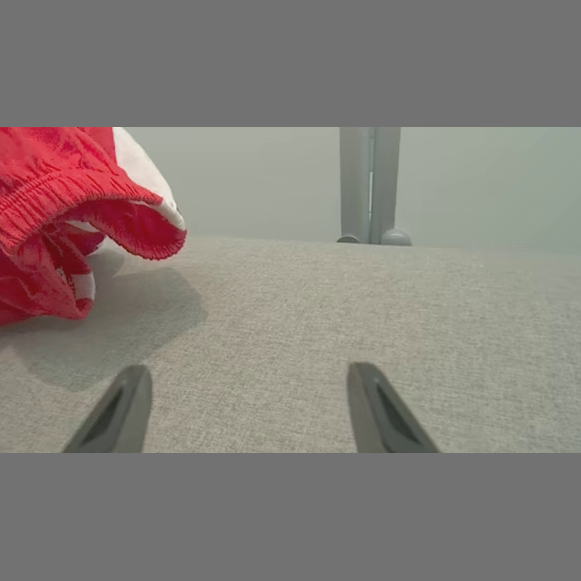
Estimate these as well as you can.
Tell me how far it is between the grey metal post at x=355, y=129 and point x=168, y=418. 50cm
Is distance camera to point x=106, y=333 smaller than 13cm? nope
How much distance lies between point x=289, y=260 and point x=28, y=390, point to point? 19cm
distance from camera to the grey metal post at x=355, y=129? 62cm
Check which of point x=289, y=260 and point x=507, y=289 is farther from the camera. point x=289, y=260
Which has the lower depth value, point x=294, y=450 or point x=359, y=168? point x=294, y=450
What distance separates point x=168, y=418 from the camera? 21cm
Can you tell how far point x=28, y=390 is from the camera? 24cm
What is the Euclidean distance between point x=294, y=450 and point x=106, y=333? 14cm
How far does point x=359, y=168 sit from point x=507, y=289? 37cm
